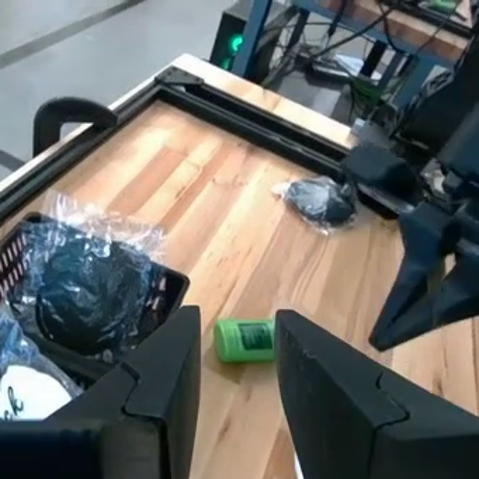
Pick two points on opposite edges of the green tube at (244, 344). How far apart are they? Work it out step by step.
Real size ≈ 3.6 cm
Opposite edges: (244, 320), (244, 361)
Size in the image = 361 - 320 = 41 px
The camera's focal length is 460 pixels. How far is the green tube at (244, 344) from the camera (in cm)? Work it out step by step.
Depth = focal length · real size / size in the image = 460 · 3.6 / 41 = 40.4 cm
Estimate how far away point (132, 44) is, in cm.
289.7
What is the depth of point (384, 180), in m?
0.29
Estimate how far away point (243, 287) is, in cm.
48.0
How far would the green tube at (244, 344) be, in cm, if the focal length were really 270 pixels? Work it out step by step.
Depth = focal length · real size / size in the image = 270 · 3.6 / 41 = 23.7 cm
